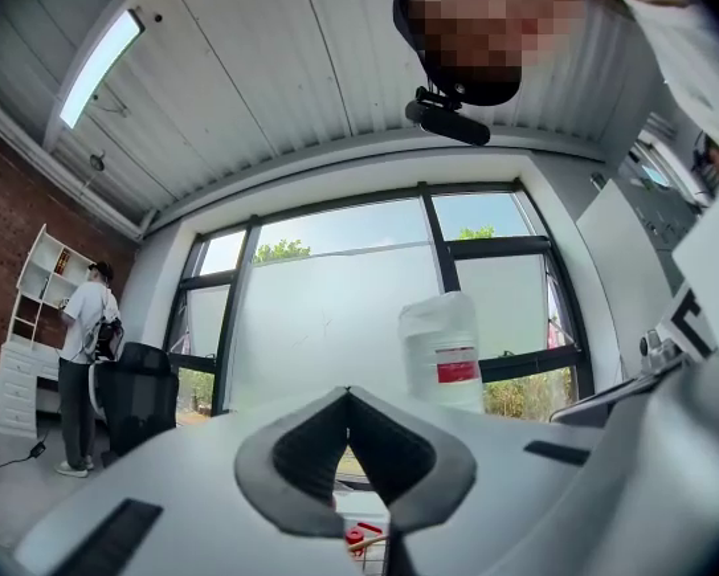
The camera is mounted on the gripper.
how far is point (395, 200) from point (180, 223) in real life
Measure in metres.
Answer: around 2.42 m
the depth at point (172, 209)? Measure in metres.
Answer: around 1.77 m
Does point (180, 223) appear closer to the camera than point (204, 412) in this picture?
Answer: no
How far apart are point (469, 215) and point (423, 213) in real space, point to point? Measure in metres.
Answer: around 0.40 m
